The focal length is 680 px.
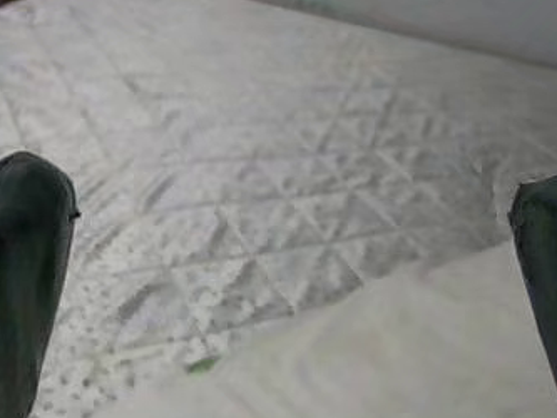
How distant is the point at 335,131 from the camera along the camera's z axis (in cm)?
99.1

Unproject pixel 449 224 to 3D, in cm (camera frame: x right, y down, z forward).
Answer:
(20.0, 1.8, 82.6)

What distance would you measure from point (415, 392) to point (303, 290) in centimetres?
29.5

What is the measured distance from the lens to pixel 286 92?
3.529 ft

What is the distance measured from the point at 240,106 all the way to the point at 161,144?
17.1cm

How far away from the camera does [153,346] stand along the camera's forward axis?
0.596m

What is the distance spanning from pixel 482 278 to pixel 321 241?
265 mm

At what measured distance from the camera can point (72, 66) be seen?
1056 mm

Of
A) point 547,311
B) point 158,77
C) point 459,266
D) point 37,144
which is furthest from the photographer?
point 158,77

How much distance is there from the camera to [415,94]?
3.752 ft

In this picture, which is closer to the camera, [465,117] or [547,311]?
[547,311]

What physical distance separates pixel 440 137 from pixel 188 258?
1.580 ft

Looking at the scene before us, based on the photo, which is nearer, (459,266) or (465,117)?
(459,266)

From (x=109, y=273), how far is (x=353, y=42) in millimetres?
810

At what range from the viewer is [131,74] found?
1059mm

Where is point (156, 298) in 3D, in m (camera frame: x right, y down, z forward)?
(-0.115, 0.083, 0.646)

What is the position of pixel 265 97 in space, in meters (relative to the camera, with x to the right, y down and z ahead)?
(-0.022, -0.172, 1.053)

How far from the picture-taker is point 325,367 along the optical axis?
16.51 inches

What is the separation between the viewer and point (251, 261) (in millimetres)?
714

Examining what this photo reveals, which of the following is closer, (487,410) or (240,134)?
(487,410)

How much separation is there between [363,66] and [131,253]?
672 mm

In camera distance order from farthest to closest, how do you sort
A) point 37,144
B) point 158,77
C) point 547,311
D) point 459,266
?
point 158,77, point 37,144, point 459,266, point 547,311

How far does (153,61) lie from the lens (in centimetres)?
111.6
